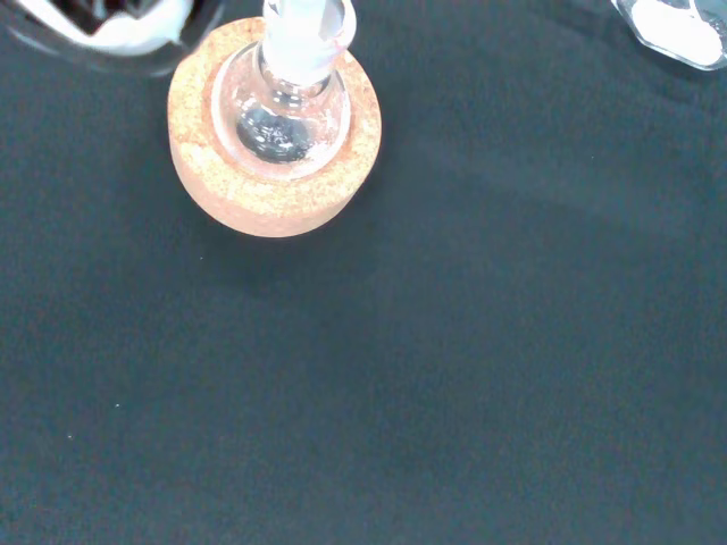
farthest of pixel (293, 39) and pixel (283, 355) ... pixel (283, 355)
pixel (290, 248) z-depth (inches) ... 10.9
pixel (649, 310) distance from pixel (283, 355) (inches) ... 6.5
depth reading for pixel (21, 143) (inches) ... 10.2
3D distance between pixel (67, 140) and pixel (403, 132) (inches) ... 5.3
